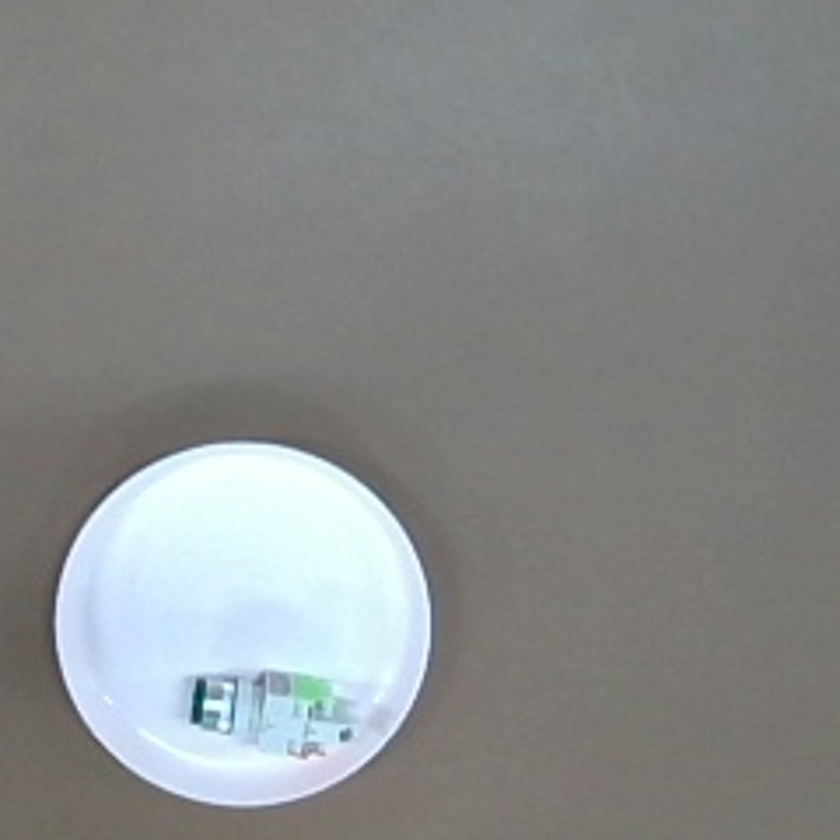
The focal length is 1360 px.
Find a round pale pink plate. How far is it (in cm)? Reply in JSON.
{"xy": [162, 565], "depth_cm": 67.3}
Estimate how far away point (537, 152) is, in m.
0.649
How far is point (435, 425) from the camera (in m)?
0.668
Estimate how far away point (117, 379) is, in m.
0.668
